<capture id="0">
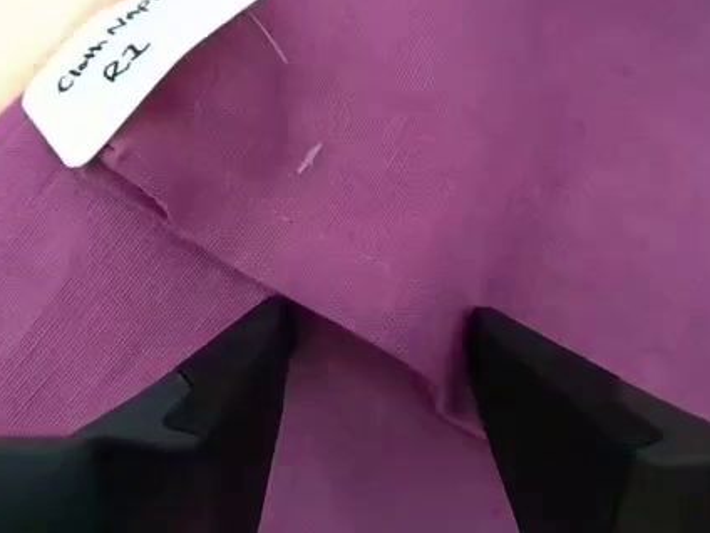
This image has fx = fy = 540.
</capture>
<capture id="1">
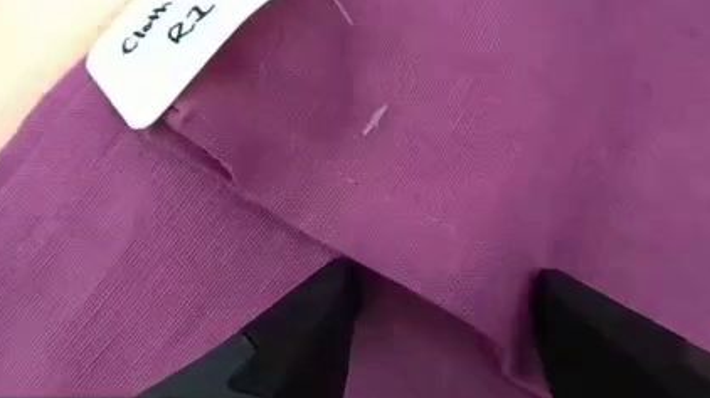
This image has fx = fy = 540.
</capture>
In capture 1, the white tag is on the left.
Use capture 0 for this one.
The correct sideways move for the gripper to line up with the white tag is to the left.
